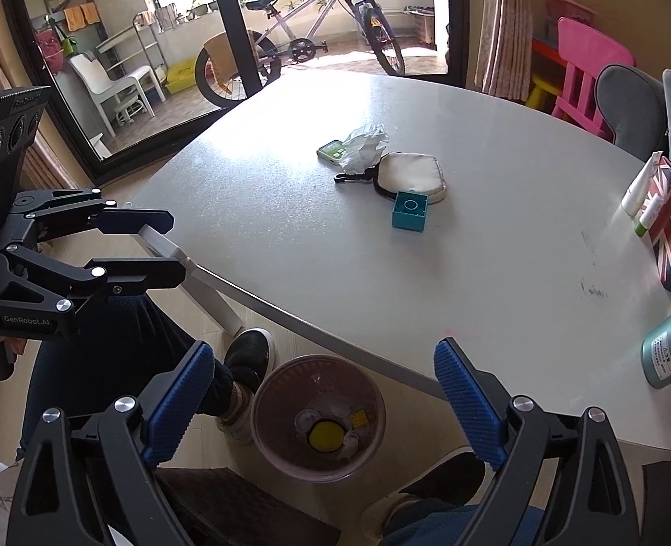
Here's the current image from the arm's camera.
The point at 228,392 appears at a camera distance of 48.9 cm.
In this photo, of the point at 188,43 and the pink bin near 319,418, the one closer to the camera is the pink bin near 319,418.
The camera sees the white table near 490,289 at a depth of 23.5 cm.
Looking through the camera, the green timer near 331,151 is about 36.0 cm away.
